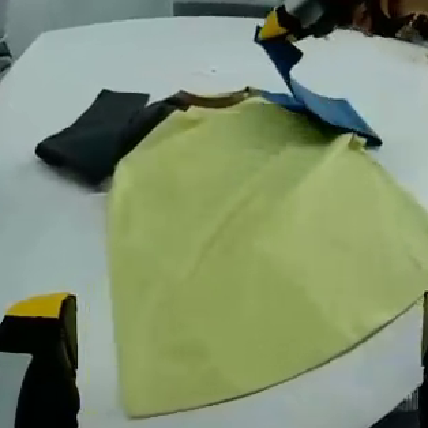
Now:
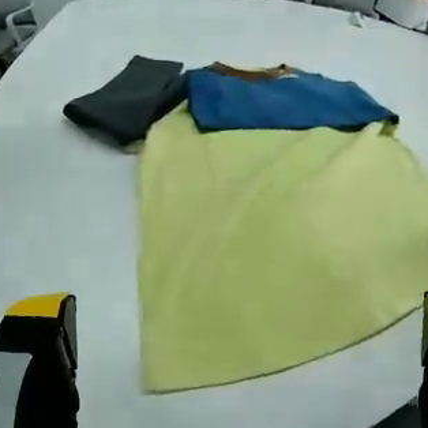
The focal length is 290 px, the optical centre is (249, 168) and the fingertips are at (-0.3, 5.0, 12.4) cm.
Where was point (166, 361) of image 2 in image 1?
[144, 387]
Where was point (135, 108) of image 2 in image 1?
[103, 144]
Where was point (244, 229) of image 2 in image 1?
[215, 254]
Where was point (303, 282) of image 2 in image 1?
[274, 304]
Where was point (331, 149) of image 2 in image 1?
[299, 169]
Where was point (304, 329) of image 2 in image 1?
[276, 350]
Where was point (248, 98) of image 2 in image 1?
[213, 126]
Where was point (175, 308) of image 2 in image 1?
[149, 336]
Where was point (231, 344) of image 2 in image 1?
[205, 368]
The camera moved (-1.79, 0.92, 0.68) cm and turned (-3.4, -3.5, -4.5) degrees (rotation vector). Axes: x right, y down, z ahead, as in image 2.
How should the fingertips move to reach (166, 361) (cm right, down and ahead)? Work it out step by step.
Match in image 1: (144, 387)
Lens distortion: too large to triangulate
Depth by eye ≈ 14.8 cm
Right of the camera ≈ -5.2 cm
Down from the camera ≈ 12.2 cm
From the fingertips = (right, down, depth) − fingertips = (-5.2, 12.2, 14.8) − (-0.3, 5.0, 12.4) = (-4.9, 7.2, 2.4) cm
If I closed now, would that point be between the fingertips? no
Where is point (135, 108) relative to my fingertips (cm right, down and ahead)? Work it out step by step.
Match in image 1: (103, 144)
Lens distortion: too large to triangulate
Depth by eye ≈ 29.7 cm
Right of the camera ≈ -12.5 cm
Down from the camera ≈ -6.7 cm
From the fingertips = (right, down, depth) − fingertips = (-12.5, -6.7, 29.7) − (-0.3, 5.0, 12.4) = (-12.2, -11.7, 17.3) cm
If I closed now, would that point be between the fingertips? no
